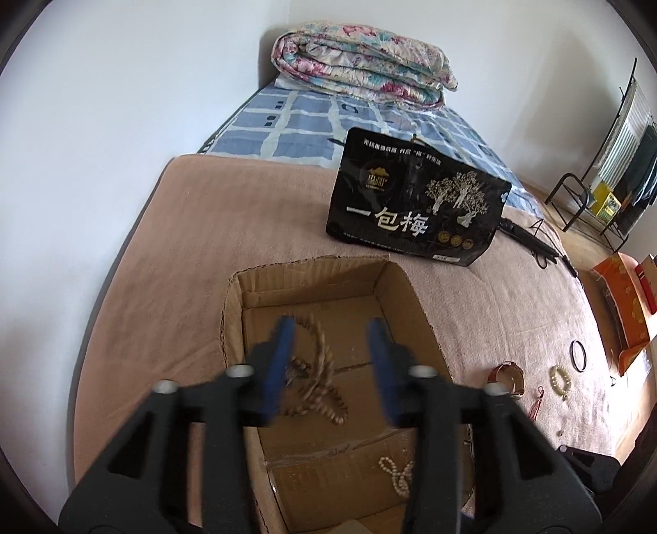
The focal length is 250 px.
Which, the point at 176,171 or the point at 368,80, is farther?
the point at 368,80

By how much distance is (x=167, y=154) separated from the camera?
0.354m

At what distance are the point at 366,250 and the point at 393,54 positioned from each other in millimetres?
818

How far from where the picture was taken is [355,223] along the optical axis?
0.314m

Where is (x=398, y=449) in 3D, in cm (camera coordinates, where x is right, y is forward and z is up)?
(6.6, 18.4, -18.1)

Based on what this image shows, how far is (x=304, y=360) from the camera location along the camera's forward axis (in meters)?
0.228

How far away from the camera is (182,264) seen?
0.272 m

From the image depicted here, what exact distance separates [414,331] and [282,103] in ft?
2.578

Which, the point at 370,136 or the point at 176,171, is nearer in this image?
the point at 370,136

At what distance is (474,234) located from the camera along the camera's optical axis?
311 millimetres

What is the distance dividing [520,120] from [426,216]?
1.749 m

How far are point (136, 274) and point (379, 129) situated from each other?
69.1 centimetres

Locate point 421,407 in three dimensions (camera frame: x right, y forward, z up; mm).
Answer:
(28, 63, -44)

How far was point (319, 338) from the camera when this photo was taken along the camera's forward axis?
24.7 cm

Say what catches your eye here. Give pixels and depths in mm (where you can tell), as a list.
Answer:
- clothes rack (616, 156)
- tan blanket (246, 214): 343 mm
- folded floral quilt (361, 66): 743 mm

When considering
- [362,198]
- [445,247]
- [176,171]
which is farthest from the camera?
[176,171]

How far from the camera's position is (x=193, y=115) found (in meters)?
0.405

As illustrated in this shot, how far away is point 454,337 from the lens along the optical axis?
277 mm
